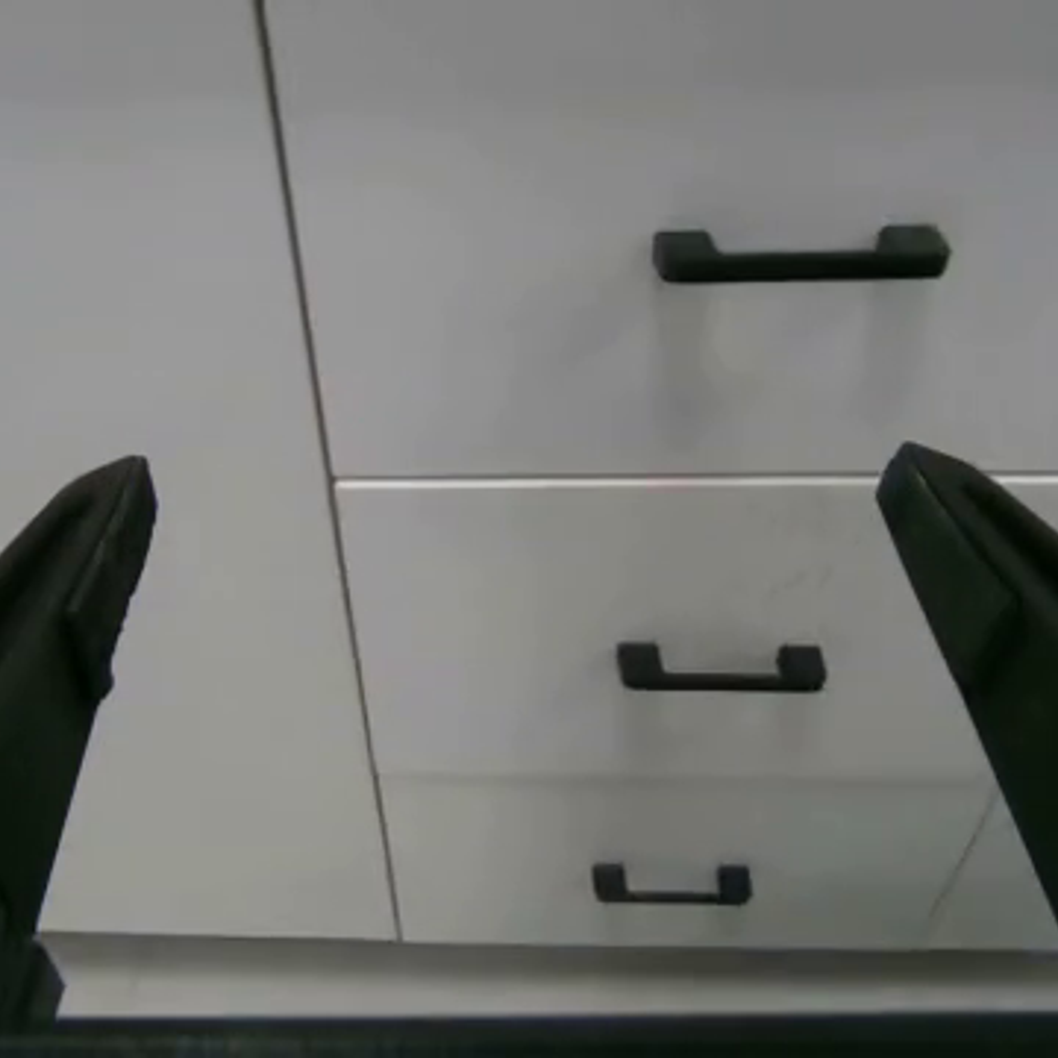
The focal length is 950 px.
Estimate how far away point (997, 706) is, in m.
0.104
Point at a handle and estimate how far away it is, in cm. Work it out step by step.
Position in the image: (912, 248)
Opposite edges: (653, 258), (950, 251)
Apparent size = √((950 − 653)² + (258 − 251)²) = 297 px
Real size ≈ 10.8 cm
Depth = focal length × real size ÷ apparent size = 950 × 10.8 ÷ 297 = 34.5 cm
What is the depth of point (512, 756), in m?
0.555
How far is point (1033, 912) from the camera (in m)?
0.638
